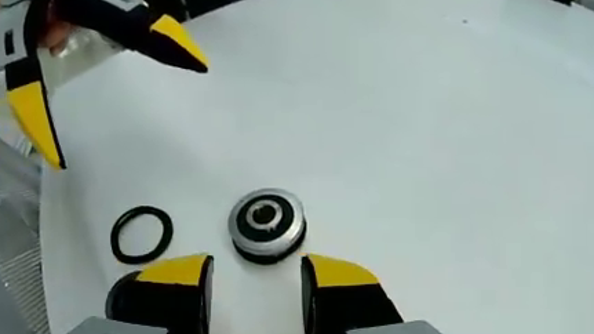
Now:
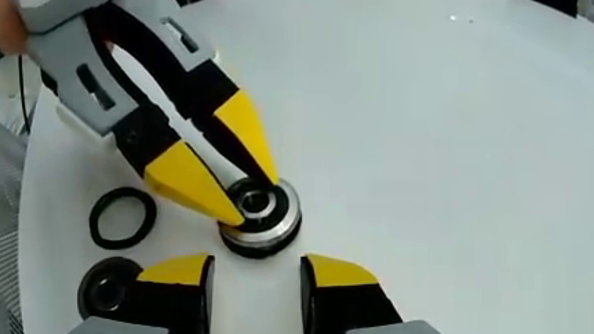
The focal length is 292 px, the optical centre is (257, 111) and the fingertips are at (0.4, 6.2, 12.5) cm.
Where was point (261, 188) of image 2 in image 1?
[267, 200]
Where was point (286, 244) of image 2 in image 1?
[293, 251]
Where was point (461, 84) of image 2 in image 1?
[458, 85]
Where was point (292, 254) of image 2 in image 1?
[297, 259]
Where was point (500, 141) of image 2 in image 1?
[497, 139]
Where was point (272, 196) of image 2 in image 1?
[278, 207]
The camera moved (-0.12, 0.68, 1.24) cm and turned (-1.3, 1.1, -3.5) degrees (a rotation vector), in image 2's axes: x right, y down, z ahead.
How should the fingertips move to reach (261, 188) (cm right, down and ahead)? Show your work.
In image 1: (267, 200)
Lens distortion: small
Without the rotation = (267, 200) rotated by (1.3, -1.1, 3.5) degrees = (256, 193)
Parallax in x = 256 − 261 = -5 px, too small to triangulate
Depth by eye ≈ 14.3 cm
Right of the camera = (x − centre x) × depth / focal length = (261 − 257) × 14.3 / 292 = 0.2 cm
Down from the camera = (y − centre y) × depth / focal length = (188 − 111) × 14.3 / 292 = 3.8 cm
From the fingertips = (right, down, depth) − fingertips = (0.2, 3.8, 14.3) − (0.4, 6.2, 12.5) = (-0.2, -2.4, 1.8) cm
Between the fingers? no
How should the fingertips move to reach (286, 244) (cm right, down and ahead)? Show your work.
In image 1: (293, 251)
Lens distortion: too large to triangulate
Depth by eye ≈ 13.2 cm
Right of the camera ≈ 1.4 cm
Down from the camera ≈ 6.5 cm
From the fingertips = (right, down, depth) − fingertips = (1.4, 6.5, 13.2) − (0.4, 6.2, 12.5) = (1.0, 0.3, 0.7) cm
Between the fingers? maybe
